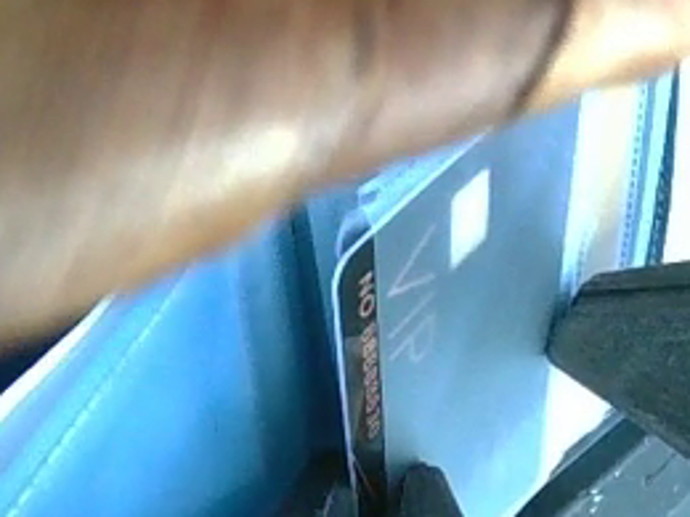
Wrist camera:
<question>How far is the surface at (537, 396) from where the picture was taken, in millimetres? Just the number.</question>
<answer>175</answer>
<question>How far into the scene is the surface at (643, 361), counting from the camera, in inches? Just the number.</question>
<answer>6.1</answer>
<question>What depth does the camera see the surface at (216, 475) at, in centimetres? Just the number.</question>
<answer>12.1</answer>
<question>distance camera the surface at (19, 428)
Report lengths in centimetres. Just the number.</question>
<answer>9.6</answer>
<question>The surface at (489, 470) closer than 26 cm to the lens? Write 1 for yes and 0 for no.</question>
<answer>1</answer>
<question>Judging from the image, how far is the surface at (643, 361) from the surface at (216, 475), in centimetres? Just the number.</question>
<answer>7.0</answer>
